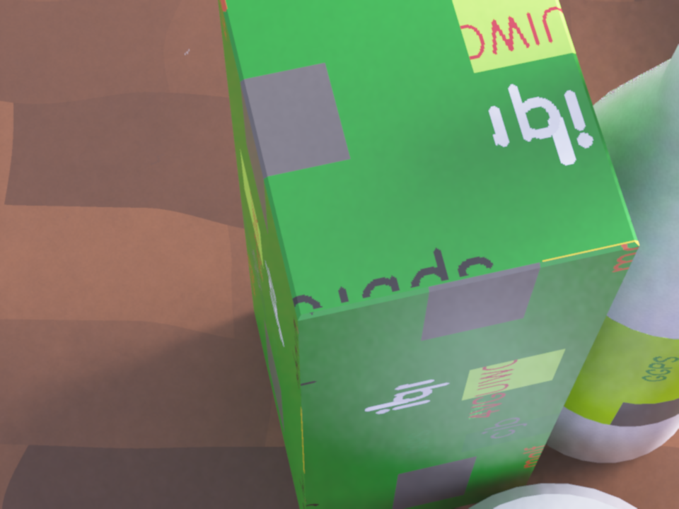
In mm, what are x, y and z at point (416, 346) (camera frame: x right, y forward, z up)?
(16, 333, -19)

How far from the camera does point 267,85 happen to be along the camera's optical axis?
1.046ft

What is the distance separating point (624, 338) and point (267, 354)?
0.126 metres

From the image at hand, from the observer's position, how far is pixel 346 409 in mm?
363

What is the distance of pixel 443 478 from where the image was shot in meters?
0.447

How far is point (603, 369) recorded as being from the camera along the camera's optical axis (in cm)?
41.8

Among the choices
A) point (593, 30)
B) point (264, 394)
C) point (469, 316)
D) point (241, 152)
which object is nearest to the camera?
point (469, 316)

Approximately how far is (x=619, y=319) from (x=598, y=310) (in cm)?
4.8

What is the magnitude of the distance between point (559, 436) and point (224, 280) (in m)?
0.116

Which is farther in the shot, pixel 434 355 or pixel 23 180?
pixel 23 180

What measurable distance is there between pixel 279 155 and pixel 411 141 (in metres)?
0.026

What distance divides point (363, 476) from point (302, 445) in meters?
0.042

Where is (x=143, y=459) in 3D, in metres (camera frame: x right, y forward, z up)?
(-0.060, 0.492, -0.062)

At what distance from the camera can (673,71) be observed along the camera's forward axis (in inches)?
12.84

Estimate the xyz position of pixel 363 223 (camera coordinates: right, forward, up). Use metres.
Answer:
(0.004, 0.308, 0.006)

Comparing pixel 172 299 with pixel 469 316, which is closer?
pixel 469 316

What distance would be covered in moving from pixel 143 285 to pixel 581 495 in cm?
15.4

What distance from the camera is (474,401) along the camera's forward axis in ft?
1.253

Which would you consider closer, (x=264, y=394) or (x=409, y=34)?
(x=409, y=34)

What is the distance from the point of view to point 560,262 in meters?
0.306

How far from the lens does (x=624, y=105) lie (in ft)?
1.168

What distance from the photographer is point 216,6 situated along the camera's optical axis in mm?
551

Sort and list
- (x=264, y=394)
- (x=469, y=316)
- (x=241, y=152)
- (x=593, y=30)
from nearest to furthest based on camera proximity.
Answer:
(x=469, y=316) → (x=241, y=152) → (x=264, y=394) → (x=593, y=30)
